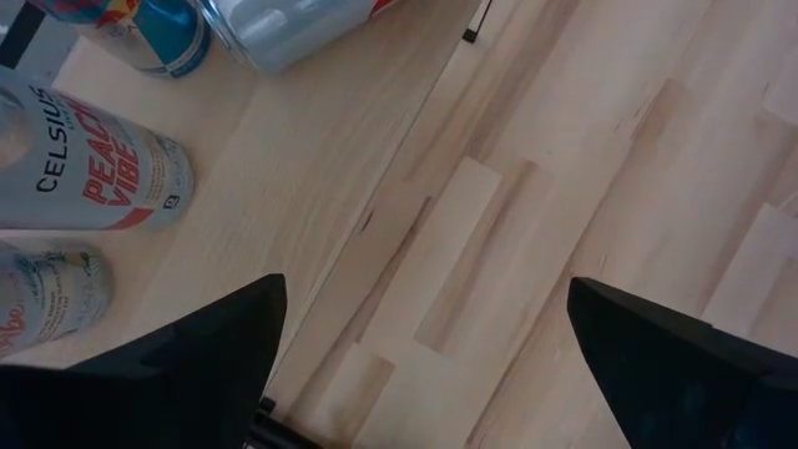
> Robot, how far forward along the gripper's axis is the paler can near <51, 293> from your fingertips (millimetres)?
67 mm.
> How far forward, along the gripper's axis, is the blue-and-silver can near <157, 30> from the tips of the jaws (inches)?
4.6 in.
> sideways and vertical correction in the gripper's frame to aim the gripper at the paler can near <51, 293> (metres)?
0.173 m to the left; 0.036 m down.
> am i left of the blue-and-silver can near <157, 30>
No.
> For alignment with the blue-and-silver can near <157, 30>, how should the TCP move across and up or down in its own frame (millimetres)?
128 mm to the left; 79 mm up.
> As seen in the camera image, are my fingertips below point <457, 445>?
No.
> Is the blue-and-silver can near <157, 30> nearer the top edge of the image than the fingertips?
Yes.
